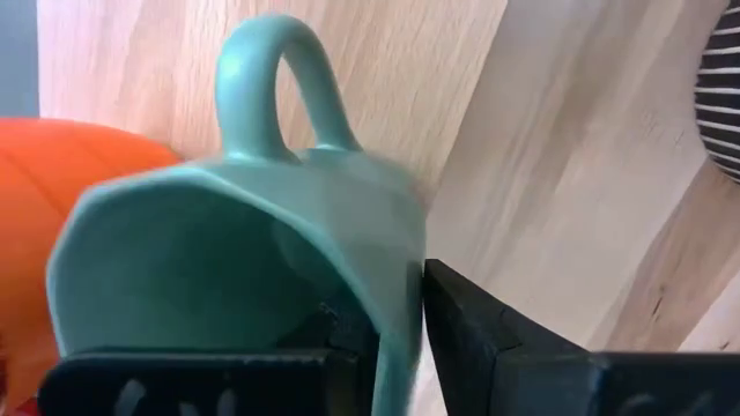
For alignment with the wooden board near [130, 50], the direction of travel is left.
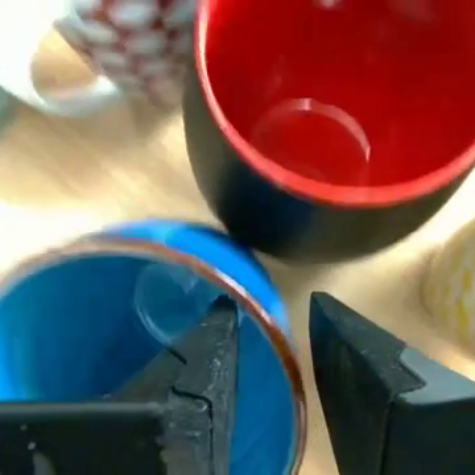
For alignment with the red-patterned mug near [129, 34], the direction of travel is left.
